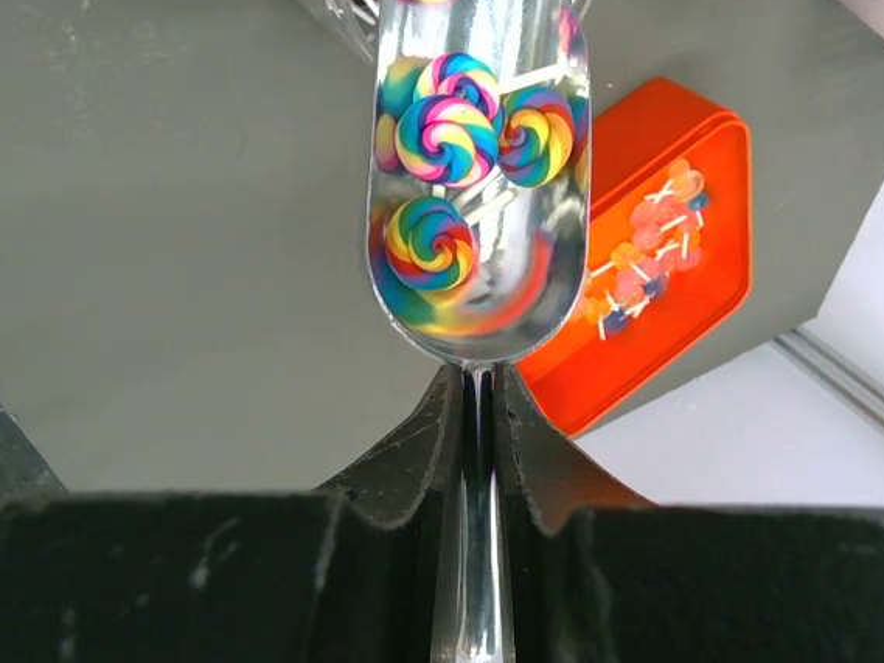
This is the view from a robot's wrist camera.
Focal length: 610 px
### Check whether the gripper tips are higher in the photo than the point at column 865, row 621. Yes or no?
Yes.

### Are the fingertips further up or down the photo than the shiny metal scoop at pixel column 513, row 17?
In the photo, the fingertips appear further down.

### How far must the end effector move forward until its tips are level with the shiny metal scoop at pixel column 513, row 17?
About 39 millimeters, forward only.

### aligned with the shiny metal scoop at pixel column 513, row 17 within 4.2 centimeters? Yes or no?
no

